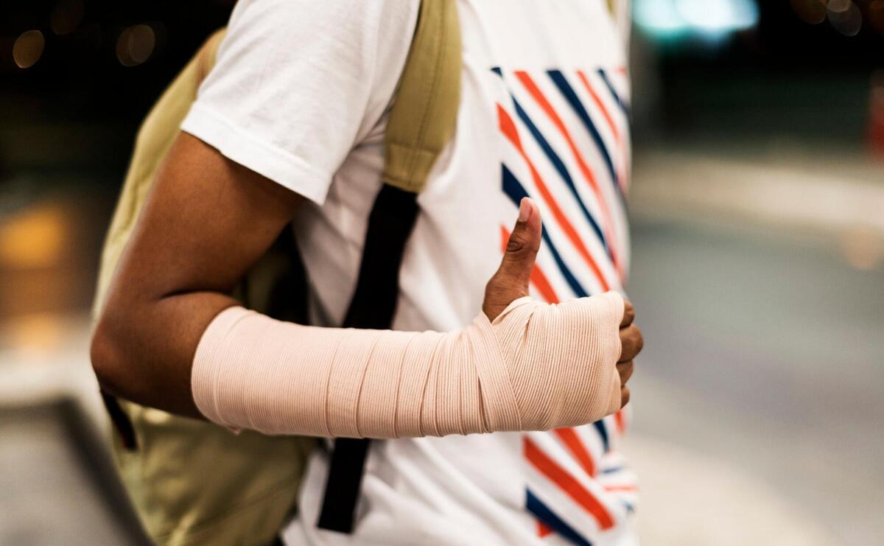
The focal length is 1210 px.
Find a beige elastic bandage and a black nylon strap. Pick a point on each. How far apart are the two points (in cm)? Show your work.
Beige elastic bandage: at (415, 373), depth ≈ 75.9 cm
Black nylon strap: at (370, 316), depth ≈ 82.5 cm
Gap in the image plane ≈ 4.6 cm
Depth gap = 82.5 - 75.9 = 6.6 cm
Straight-line distance = √(gap in the image plane² + depth gap²) = √(4.6² + 6.6²) = 8.0 cm
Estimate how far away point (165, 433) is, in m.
0.875
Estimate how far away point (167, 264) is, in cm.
77.6
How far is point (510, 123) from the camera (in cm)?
83.6
